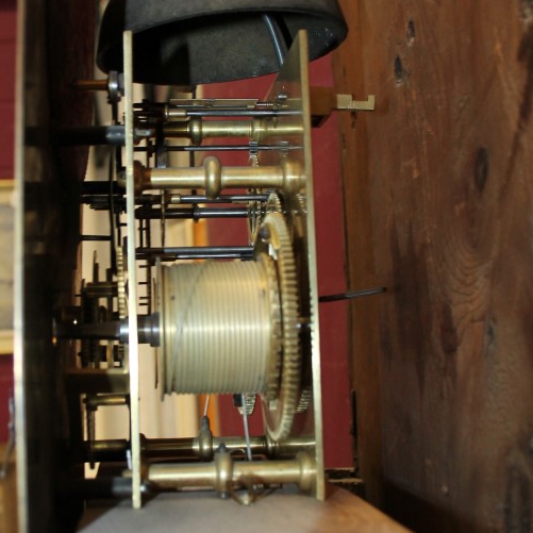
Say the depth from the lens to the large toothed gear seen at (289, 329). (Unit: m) 0.426 meters from the camera.
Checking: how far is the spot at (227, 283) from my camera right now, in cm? It's 43.9 centimeters away.
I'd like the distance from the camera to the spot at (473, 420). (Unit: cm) It's about 43.6 centimeters away.
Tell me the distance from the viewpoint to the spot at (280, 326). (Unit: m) 0.430 meters from the camera.
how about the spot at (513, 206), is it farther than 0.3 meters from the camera yes
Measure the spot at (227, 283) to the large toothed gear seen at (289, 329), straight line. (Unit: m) Roughly 0.029 meters.
